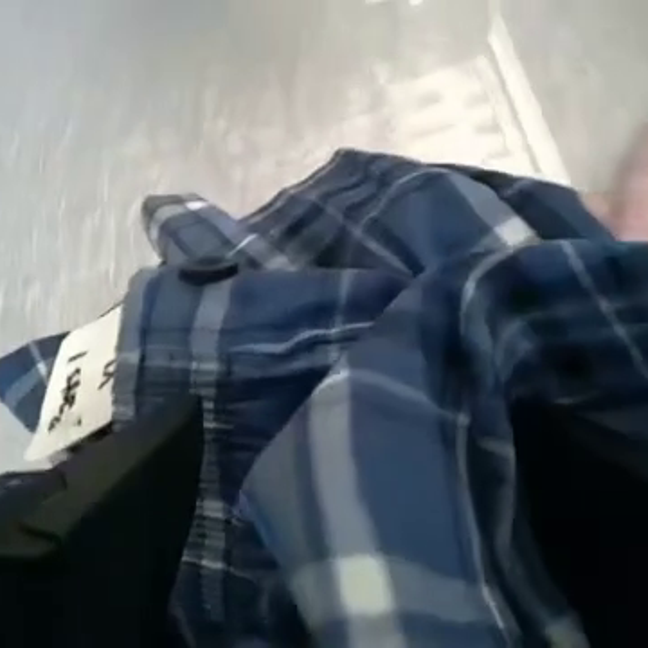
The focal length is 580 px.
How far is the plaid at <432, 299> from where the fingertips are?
2.9 cm
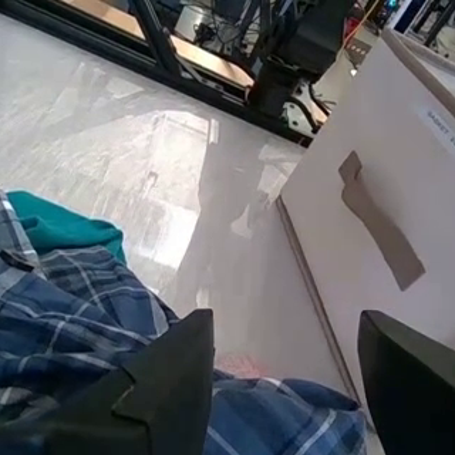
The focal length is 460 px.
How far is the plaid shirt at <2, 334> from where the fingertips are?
10.0 cm
